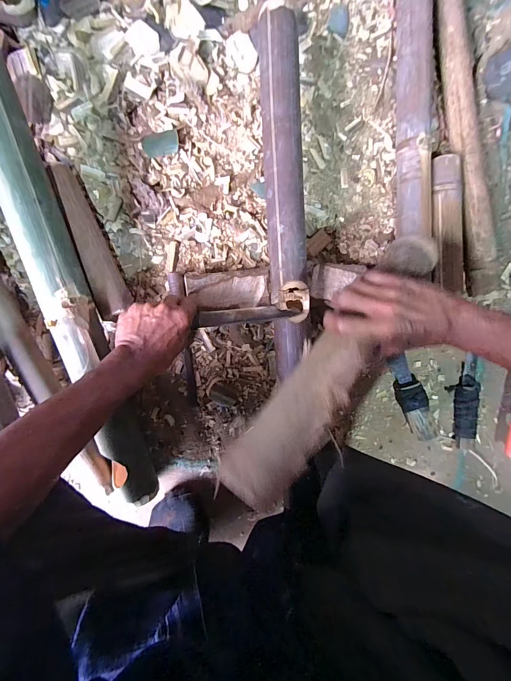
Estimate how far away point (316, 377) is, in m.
0.355
